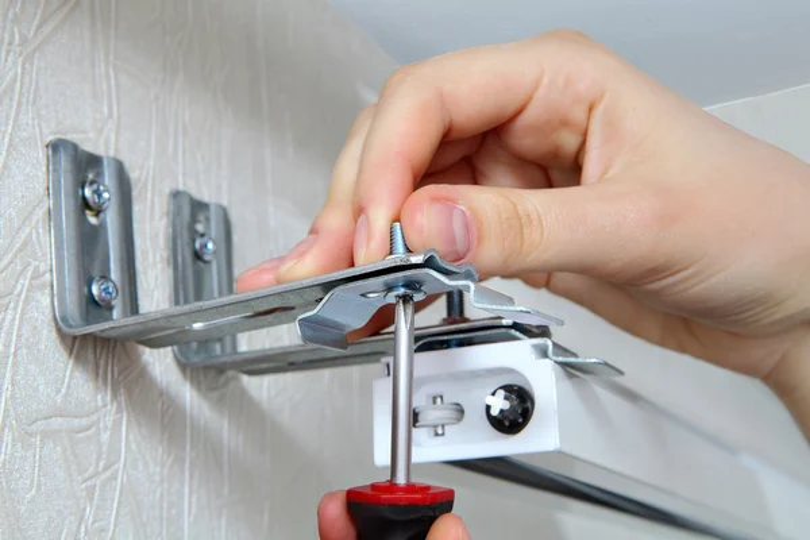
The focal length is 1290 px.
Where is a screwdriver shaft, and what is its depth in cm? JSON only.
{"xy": [402, 390], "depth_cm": 37.9}
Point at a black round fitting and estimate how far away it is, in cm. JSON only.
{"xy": [513, 411], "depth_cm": 41.3}
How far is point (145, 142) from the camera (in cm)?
49.3
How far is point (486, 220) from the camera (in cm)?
44.4
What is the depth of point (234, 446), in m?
0.52
